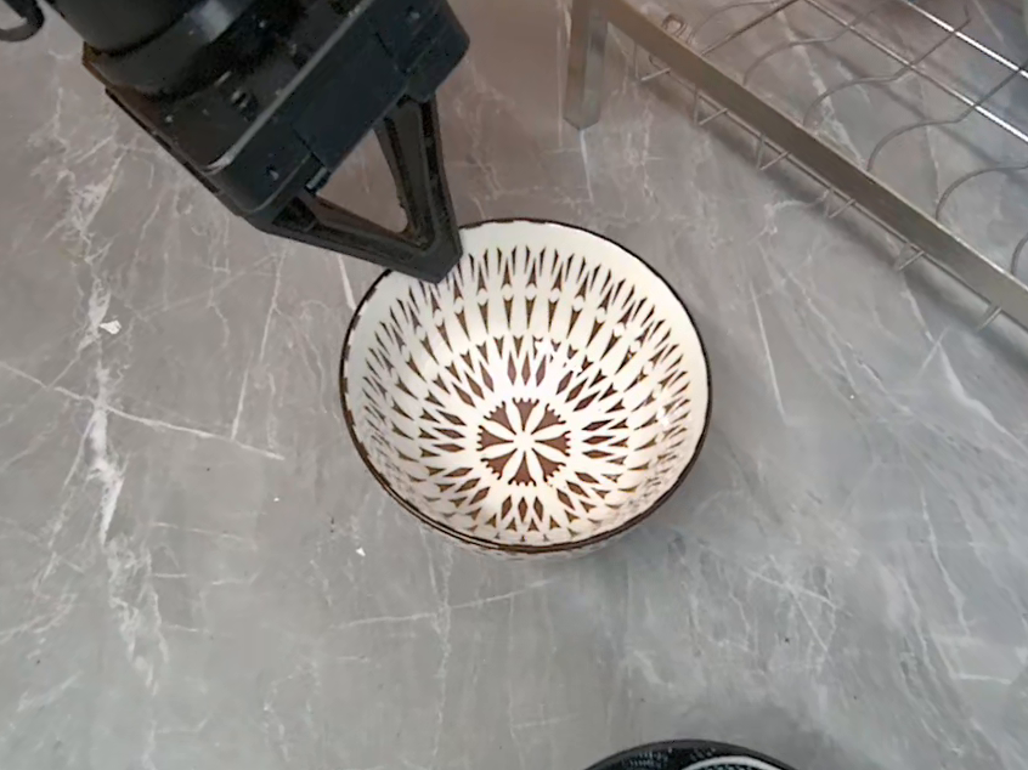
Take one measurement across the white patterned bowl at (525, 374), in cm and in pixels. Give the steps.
Real size ~ 12.2 cm
Edge pixels: (375, 475), (681, 301)
Apparent size = sqrt((681 - 375)**2 + (475 - 301)**2) = 352 px
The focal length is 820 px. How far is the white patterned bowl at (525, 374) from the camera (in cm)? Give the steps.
Distance = focal length * real size / apparent size = 820 * 12.2 / 352 = 28.4 cm
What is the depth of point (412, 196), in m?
0.252
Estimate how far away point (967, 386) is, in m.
0.338
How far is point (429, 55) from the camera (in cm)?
19.2
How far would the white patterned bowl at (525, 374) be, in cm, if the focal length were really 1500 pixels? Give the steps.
Distance = focal length * real size / apparent size = 1500 * 12.2 / 352 = 52.0 cm
